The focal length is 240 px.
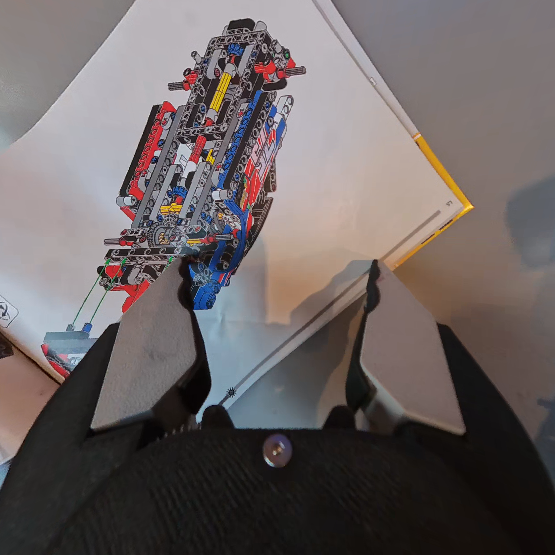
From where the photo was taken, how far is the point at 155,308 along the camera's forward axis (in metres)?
0.09

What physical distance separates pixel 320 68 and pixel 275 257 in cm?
10.5

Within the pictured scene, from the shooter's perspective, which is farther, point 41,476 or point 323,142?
point 323,142

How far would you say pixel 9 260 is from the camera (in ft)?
0.45

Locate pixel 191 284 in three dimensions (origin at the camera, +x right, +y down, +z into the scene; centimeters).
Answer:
(-5.1, 0.4, 14.6)

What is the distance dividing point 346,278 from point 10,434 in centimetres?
19.1

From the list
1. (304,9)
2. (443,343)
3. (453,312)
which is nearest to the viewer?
(443,343)

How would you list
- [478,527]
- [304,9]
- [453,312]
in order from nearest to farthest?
[478,527] → [304,9] → [453,312]

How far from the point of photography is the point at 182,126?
13.6 cm

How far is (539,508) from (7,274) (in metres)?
0.22

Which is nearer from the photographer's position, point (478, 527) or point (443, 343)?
point (478, 527)

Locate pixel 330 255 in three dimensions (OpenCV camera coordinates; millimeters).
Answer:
(32, -14, 148)

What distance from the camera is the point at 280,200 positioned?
14.3 centimetres

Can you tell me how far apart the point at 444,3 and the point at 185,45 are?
137 mm

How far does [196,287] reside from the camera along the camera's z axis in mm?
147

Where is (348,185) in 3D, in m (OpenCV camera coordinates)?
(0.041, -0.054, 0.141)

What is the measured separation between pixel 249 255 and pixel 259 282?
0.056 feet

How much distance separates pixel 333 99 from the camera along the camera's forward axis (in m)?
0.13

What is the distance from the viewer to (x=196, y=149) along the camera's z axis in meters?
0.14

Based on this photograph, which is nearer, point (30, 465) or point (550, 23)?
point (30, 465)

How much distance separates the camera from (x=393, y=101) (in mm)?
134

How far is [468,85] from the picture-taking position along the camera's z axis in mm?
133

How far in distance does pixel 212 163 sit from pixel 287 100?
0.176ft
